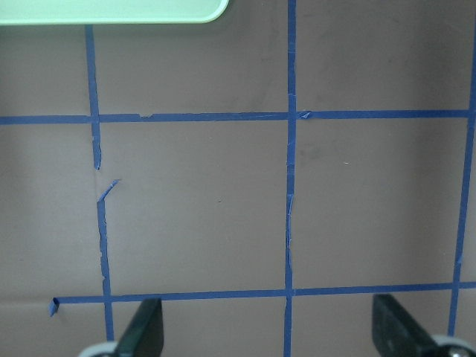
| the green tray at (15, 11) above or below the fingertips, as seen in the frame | above |
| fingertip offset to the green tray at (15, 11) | left by 27.3 cm, up by 22.6 cm, forward by 25.8 cm |
